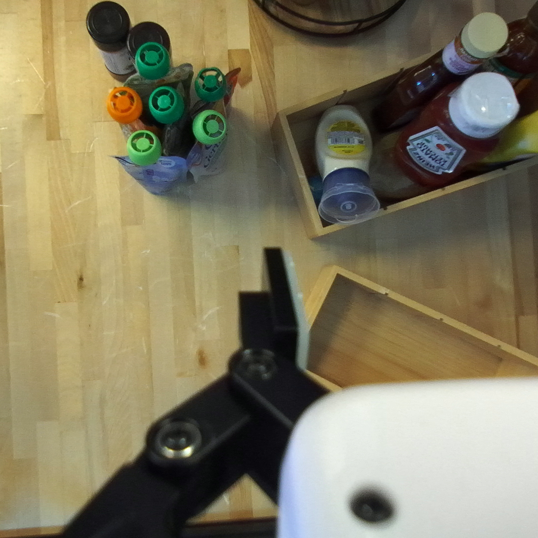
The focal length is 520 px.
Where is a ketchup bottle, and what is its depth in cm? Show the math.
Location: (446, 141)
Endpoints: (431, 101), (484, 156)
Span in pixels = √((484 − 431)² + (156 − 101)²) = 76 px
Real span ≈ 7.2 cm
Depth = focal length × real span / span in pixels = 520 × 7.2 / 76 = 49.3 cm
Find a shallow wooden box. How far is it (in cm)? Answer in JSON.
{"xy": [296, 118], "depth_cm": 60.1}
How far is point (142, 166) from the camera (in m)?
0.517
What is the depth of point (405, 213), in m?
0.645
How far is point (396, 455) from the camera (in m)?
0.070
